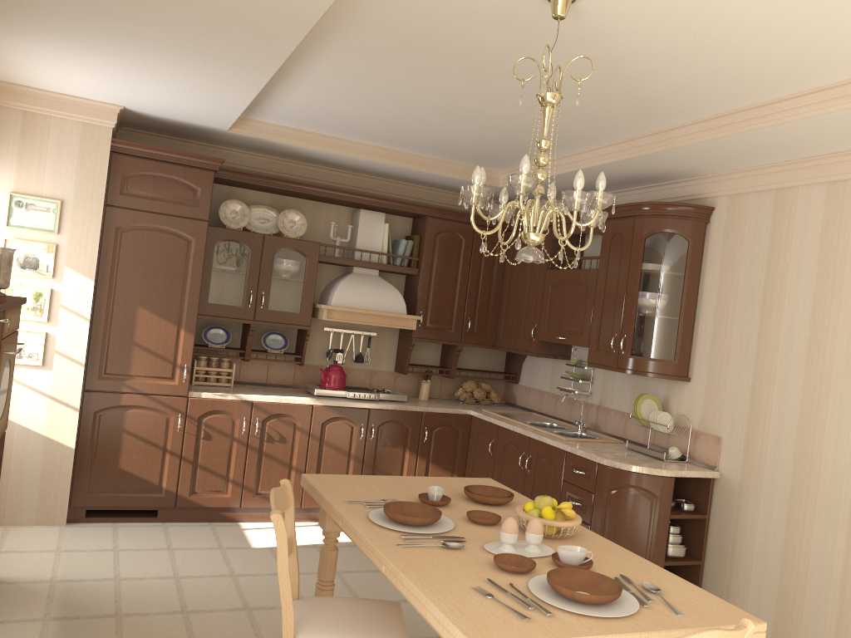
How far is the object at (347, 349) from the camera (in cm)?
563.8
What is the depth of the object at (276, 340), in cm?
530.3
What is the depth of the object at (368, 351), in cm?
569.6
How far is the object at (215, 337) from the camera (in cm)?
514.0
